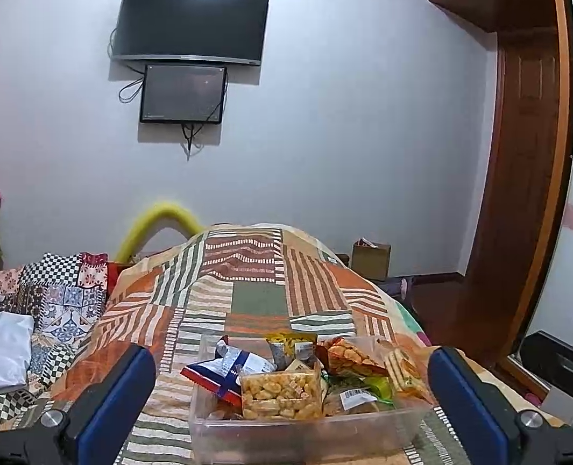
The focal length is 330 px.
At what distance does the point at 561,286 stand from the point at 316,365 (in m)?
1.31

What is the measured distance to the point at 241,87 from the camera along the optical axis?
61.36 inches

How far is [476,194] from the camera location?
220.9 cm

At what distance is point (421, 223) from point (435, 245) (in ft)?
0.82

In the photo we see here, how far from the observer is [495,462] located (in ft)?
0.18

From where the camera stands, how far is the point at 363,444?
0.30 m

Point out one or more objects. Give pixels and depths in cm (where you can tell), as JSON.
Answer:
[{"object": "orange-red bag", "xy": [354, 359], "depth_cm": 35.2}, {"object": "clear plastic bin", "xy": [303, 437]}, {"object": "blue-and-white packet", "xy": [219, 372], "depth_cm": 31.2}]

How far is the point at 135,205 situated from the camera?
5.116ft

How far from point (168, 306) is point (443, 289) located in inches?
87.27

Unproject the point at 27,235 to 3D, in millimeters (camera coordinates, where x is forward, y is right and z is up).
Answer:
(1383, -1396, 13)

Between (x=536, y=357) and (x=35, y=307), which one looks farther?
(x=35, y=307)

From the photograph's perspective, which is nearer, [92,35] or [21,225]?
[92,35]

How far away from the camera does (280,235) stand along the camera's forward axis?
0.91m

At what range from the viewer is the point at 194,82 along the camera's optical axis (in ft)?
4.63

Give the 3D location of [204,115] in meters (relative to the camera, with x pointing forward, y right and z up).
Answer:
(1.477, -0.389, 0.562)

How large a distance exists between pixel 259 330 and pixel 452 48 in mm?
2288

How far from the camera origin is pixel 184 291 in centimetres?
62.3

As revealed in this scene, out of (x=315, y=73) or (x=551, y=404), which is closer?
(x=551, y=404)
